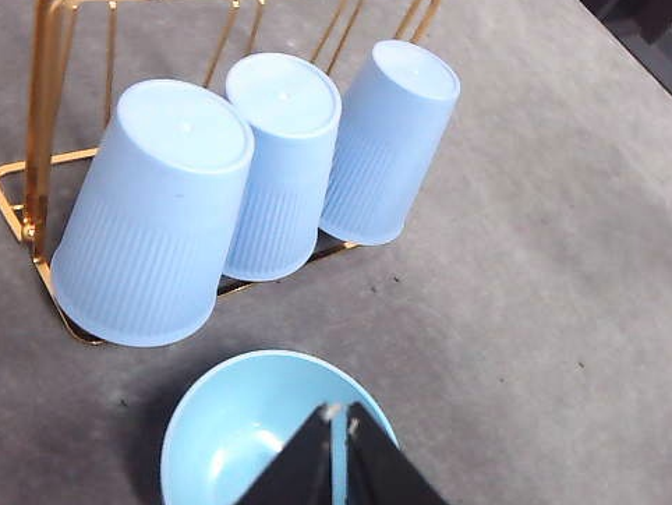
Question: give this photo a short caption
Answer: gripper above a bowl beside a cup rack

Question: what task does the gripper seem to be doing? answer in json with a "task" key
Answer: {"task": "reaching for or handling the light blue bowl"}

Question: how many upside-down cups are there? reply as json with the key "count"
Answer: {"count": 3}

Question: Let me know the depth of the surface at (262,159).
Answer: The depth is 29.8 cm.

